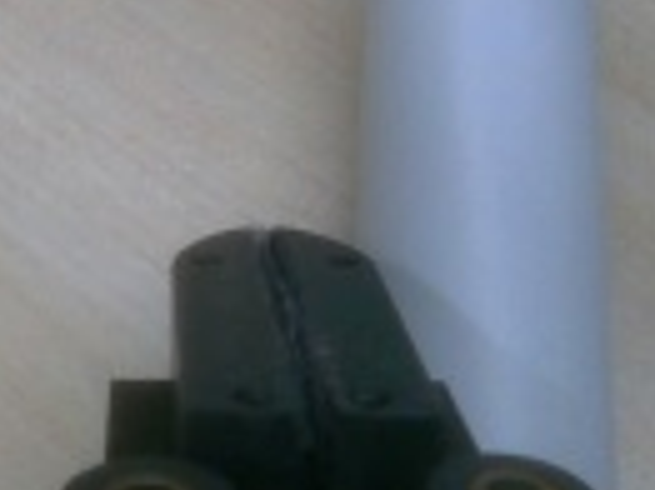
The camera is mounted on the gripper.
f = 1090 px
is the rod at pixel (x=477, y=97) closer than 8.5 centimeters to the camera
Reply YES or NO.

NO

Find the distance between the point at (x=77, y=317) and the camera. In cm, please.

12.7 centimeters

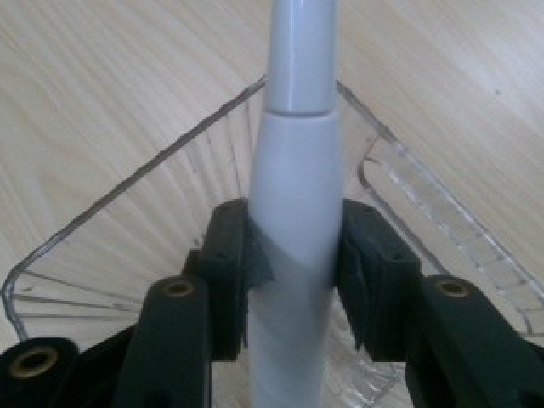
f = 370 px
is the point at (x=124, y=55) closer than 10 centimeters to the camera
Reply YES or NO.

NO

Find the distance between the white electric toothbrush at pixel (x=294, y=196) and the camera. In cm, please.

8.2 centimeters

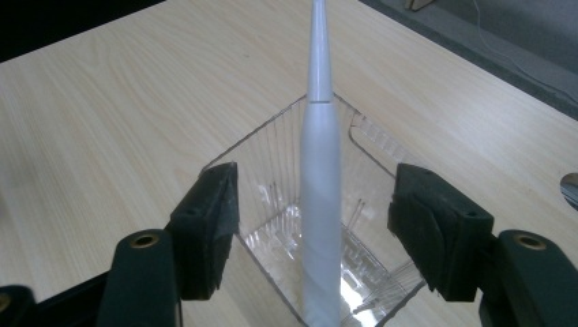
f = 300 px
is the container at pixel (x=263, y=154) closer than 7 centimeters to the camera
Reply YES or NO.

NO

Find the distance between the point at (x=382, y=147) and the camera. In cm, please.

16.3 centimeters

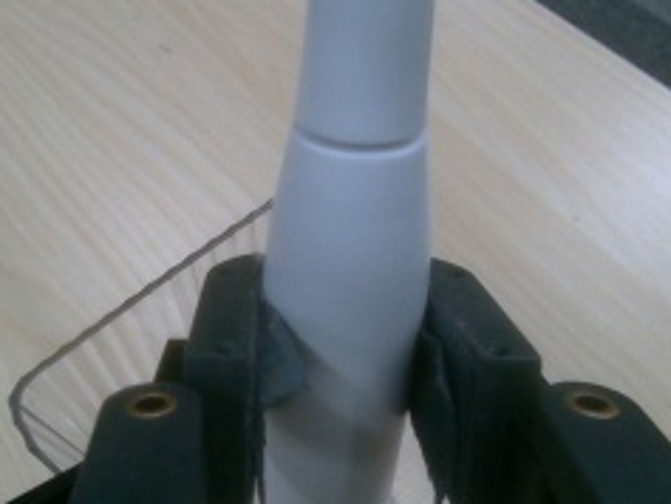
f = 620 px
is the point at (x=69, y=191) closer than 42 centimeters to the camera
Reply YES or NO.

YES

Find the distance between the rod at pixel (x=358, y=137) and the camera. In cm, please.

7.7 centimeters

